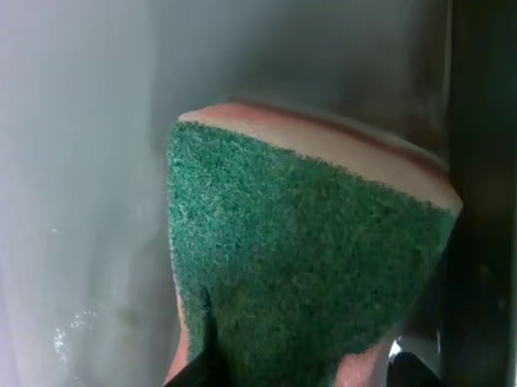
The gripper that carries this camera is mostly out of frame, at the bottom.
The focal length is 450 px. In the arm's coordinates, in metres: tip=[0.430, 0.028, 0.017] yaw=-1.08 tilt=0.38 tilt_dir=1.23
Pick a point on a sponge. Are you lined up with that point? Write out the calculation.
Sponge: pixel (311, 216)
Where the gripper would land: (303, 372)
Error right in the image: about 0.005 m
Error up in the image: about 0.036 m
Image right, in the arm's axes = (cos(yaw), sin(yaw)) = (cos(-1.08), sin(-1.08)) = (0.471, -0.882)
Image up, in the arm's axes = (-sin(yaw), cos(yaw)) = (0.882, 0.471)
Move = error right * image right + error up * image up = 0.005 * (0.471, -0.882) + 0.036 * (0.882, 0.471) = (0.034, 0.013) m
Target = tip + move = (0.430, 0.028) + (0.034, 0.013) = (0.464, 0.041) m
Distance to move = sqrt(0.034^2 + 0.013^2) = 0.036 m
Lined up (within 0.02 m)? 0.036 >= 0.02, so no
